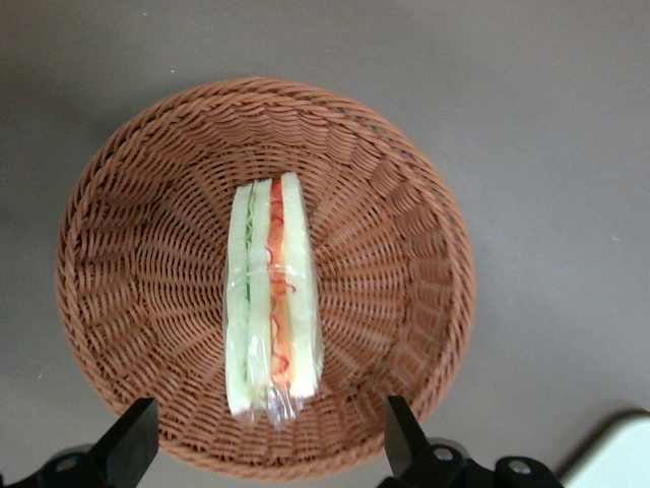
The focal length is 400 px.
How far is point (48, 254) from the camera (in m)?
0.328
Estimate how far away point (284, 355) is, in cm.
21.6
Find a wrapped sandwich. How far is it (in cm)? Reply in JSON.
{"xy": [269, 295], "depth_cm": 22.9}
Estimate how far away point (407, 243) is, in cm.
30.3
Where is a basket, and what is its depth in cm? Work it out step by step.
Position in the image: (123, 162)
Opposite edges: (147, 109), (381, 449)
Size in the image = √((381 − 147)² + (449 − 109)²) = 413 px
Actual size ≈ 29.0 cm
Distance = focal length × actual size ÷ size in the image = 400 × 29.0 ÷ 413 = 28.1 cm
